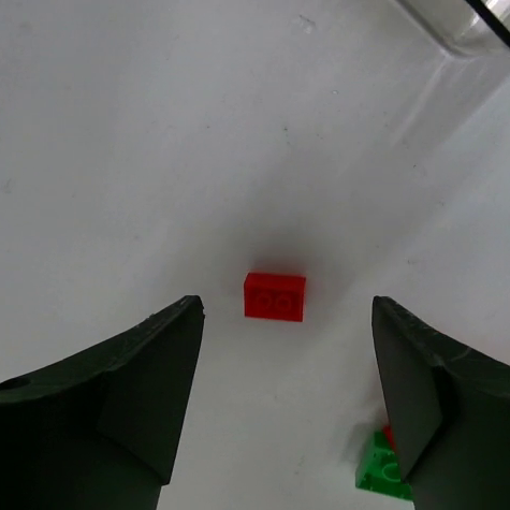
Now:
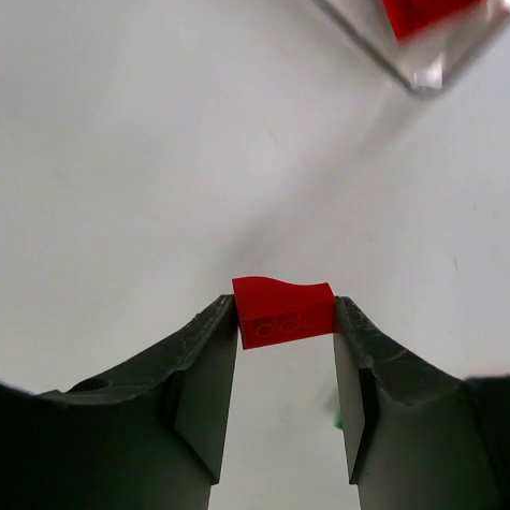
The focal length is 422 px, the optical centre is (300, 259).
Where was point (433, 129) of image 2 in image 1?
[504, 121]
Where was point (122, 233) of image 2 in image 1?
[97, 258]
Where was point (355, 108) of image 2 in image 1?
[400, 95]
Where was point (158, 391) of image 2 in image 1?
on the gripper
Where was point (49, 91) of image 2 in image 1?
out of view
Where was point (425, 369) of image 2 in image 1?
on the gripper
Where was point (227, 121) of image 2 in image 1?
[226, 114]
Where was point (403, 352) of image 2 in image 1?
on the gripper
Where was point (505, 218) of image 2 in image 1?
out of view
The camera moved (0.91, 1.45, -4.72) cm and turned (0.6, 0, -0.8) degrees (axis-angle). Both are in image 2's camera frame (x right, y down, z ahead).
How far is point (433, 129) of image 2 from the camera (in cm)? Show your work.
Same point in image 1: (504, 121)
Lens distortion: small
Corrected for the turn = (504, 121) rotated by (-0.6, 0, 0.8) degrees = (505, 129)
Disparity in x = 505 - 433 = 72 px
Pixels from centre = 505 - 300 = 205 px
Depth = (focal length * move right - pixels from centre * move ahead) / disparity = (422 * 0.91 - 205 * (-4.72)) / 72 = (384.02 - (-967.6)) / 72 = 1351.62 / 72 = 18.8 cm
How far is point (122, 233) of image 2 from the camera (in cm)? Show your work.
Same point in image 1: (97, 258)
Lens distortion: small
Corrected for the turn = (97, 258) rotated by (-0.6, 0, 0.8) degrees = (97, 260)
Disparity in y = 260 - 233 = 27 px
Pixels from centre = 260 - 259 = 1 px
Depth = (focal length * move down - pixels from centre * move ahead) / disparity = (422 * 1.45 - 1 * (-4.72)) / 27 = (611.9 - (-4.72)) / 27 = 616.62 / 27 = 22.8 cm
